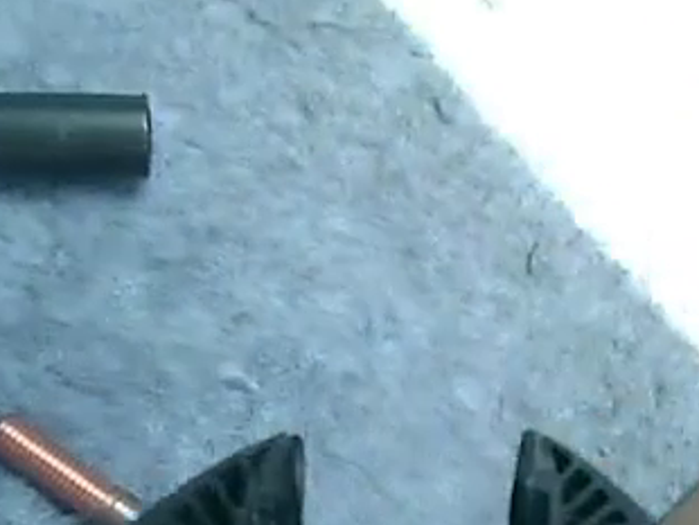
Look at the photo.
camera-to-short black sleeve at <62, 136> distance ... 22 cm
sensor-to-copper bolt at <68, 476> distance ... 22 cm
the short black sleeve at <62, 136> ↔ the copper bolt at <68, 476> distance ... 7 cm
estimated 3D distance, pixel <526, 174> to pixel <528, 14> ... 4 cm
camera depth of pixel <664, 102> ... 26 cm
